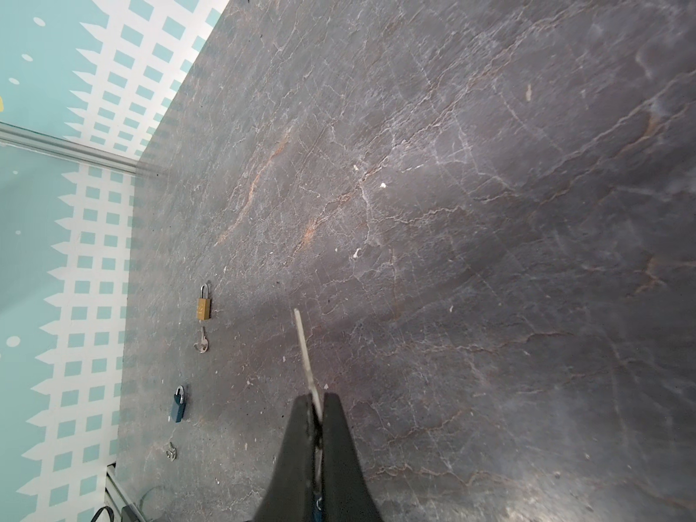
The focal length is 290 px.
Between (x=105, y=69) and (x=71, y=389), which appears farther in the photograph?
(x=71, y=389)

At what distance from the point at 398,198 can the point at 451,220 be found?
3.8 centimetres

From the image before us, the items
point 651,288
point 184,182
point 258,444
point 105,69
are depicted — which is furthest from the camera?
point 105,69

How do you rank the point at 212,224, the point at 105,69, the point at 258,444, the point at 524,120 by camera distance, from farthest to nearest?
the point at 105,69, the point at 212,224, the point at 258,444, the point at 524,120

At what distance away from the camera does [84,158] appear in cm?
70.4

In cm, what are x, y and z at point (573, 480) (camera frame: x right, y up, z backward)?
(8.9, -8.1, -12.9)

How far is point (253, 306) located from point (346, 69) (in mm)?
218

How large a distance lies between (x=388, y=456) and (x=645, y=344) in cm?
13.2

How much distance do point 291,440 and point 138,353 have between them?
2.145 feet

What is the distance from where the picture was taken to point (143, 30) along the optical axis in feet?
1.505

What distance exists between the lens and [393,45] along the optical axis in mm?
203

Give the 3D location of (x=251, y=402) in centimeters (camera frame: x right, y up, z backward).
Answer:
(-9.6, -12.9, -28.2)

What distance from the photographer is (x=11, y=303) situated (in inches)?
22.67

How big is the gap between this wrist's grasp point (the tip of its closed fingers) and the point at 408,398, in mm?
97

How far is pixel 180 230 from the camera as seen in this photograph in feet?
1.508

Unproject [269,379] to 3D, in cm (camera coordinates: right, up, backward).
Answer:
(-7.3, -10.1, -26.5)

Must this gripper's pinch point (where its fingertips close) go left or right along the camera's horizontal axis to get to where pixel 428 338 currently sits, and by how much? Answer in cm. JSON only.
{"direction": "right", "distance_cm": 5.5}

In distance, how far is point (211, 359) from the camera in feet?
1.135

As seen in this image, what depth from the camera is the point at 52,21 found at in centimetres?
42.1

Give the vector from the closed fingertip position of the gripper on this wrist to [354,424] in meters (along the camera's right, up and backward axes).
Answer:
(0.014, -0.054, -0.104)

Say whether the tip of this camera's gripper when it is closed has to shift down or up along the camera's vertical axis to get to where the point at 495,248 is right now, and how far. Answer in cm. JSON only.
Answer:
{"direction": "up", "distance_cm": 5.3}

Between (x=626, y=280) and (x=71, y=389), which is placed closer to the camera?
(x=626, y=280)

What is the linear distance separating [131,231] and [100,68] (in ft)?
1.321

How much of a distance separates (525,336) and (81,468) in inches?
36.70

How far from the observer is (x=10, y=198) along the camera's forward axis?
1.958 ft

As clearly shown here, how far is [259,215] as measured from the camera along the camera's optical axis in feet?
0.983
